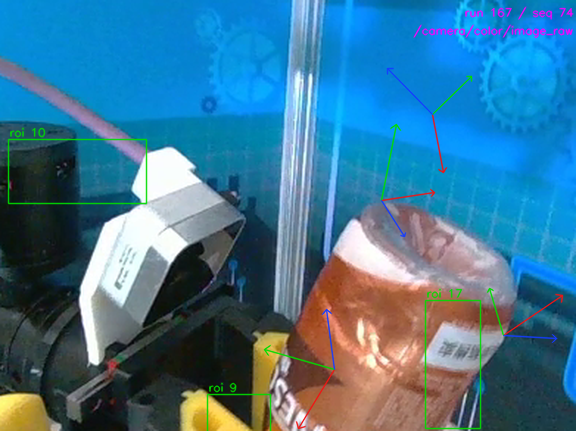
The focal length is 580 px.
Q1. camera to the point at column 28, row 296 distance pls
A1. Its depth is about 10.4 inches.

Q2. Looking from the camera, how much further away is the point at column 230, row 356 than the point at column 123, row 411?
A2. My estimate is 1.3 inches.

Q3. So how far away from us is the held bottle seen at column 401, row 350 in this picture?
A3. 6.2 inches from the camera.

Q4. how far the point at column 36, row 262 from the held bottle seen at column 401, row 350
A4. Somewhere around 6.8 inches.

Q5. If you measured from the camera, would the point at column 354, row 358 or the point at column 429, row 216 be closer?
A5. The point at column 354, row 358 is closer.

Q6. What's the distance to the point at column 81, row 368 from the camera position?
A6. 9.3 inches, roughly.

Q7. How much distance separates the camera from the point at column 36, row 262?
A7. About 10.0 inches.

